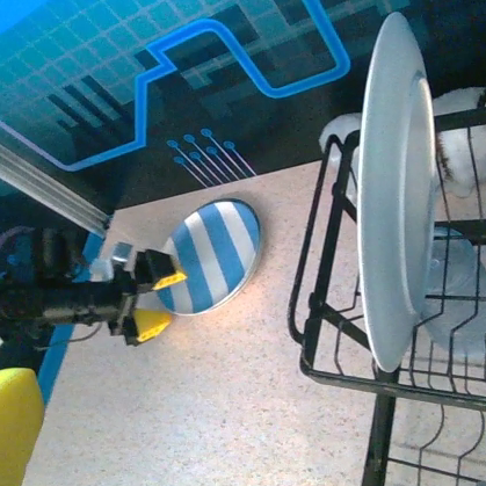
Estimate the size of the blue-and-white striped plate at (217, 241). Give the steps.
Physical size ≈ 20.6 cm
Edges: (163, 303), (254, 212)
Size in the image = √((254 − 163)² + (303 − 212)²) = 129 px
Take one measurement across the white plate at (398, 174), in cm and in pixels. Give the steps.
Physical size ≈ 18.5 cm
Edges: (391, 370), (401, 15)
Size in the image = √((401 − 391)² + (370 − 15)²) = 355 px
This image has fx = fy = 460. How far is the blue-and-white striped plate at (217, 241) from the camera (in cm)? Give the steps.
Distance from the camera = focal length × physical size / size in the image = 460 × 20.6 / 129 = 73.5 cm
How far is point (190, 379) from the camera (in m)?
0.659
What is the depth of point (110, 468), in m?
0.658
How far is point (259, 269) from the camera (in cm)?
69.4
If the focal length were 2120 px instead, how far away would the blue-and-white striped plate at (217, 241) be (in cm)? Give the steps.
Distance from the camera = focal length × physical size / size in the image = 2120 × 20.6 / 129 = 338.5 cm
